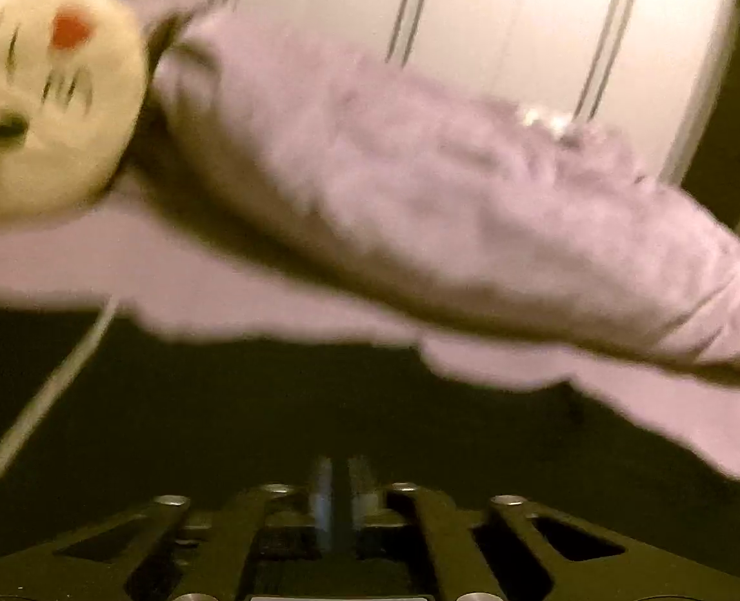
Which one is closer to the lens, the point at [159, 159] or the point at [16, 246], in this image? The point at [16, 246]
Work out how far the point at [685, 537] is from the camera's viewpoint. Around 27.1 centimetres
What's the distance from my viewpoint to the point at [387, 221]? Around 42.0 centimetres
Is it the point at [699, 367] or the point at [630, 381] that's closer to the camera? The point at [630, 381]
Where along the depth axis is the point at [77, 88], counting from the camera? Around 40.4 centimetres
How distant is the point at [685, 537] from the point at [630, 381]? Around 19.3 centimetres
